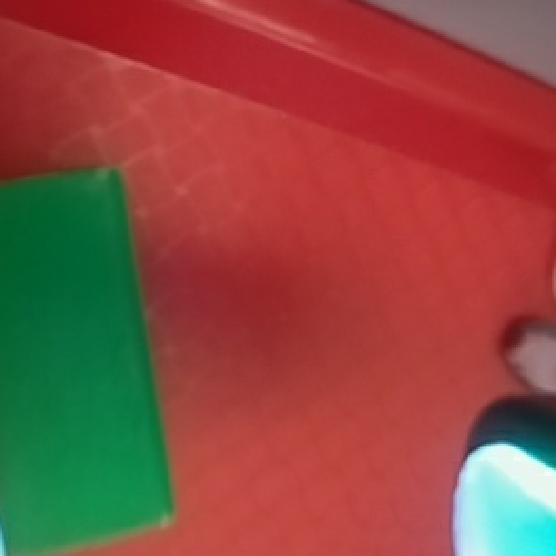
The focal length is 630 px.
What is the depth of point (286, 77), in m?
0.11
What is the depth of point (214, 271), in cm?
12.1
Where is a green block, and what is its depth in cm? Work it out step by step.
Position in the image: (52, 360)
Edges: (25, 179), (85, 546)
Apparent size = sqrt((85 - 25)^2 + (546 - 179)^2) = 372 px
Real size: about 6.5 cm
Distance from the camera = focal length * real size / apparent size = 630 * 6.5 / 372 = 11.0 cm
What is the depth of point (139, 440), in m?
0.11
